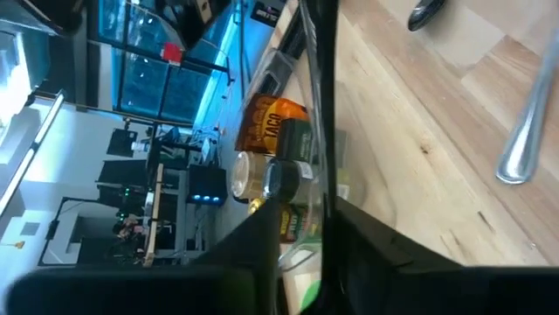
Looking through the camera, point (13, 101) is about 11.9 feet away.
The Euclidean distance from point (61, 223) to point (387, 150) measures 14.0 feet.
Weighing point (247, 128) against point (159, 130) for camera distance, the nearer is point (247, 128).
The z-distance from the camera to point (387, 150) is 1.0 feet.
The camera sees point (72, 218) at a depth of 11.4 feet.
